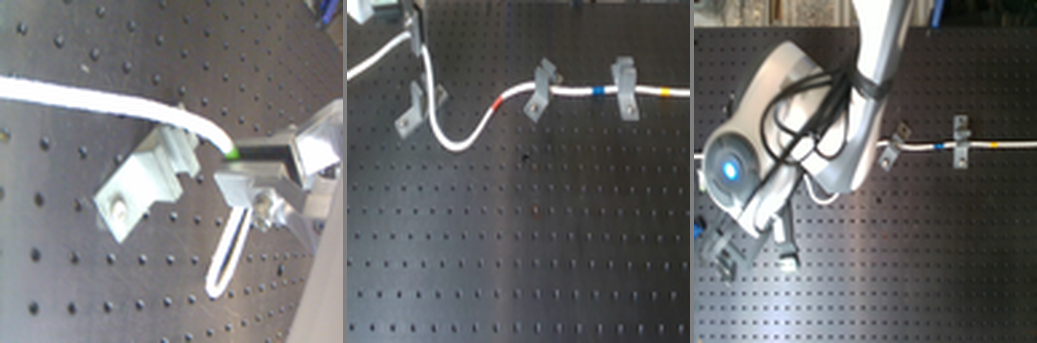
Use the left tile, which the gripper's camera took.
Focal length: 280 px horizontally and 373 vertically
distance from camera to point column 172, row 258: 21 centimetres
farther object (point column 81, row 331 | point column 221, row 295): point column 221, row 295
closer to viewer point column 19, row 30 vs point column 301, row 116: point column 19, row 30
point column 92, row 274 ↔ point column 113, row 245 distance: 2 centimetres
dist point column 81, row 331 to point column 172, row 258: 8 centimetres
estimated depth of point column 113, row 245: 18 centimetres
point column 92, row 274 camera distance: 17 centimetres
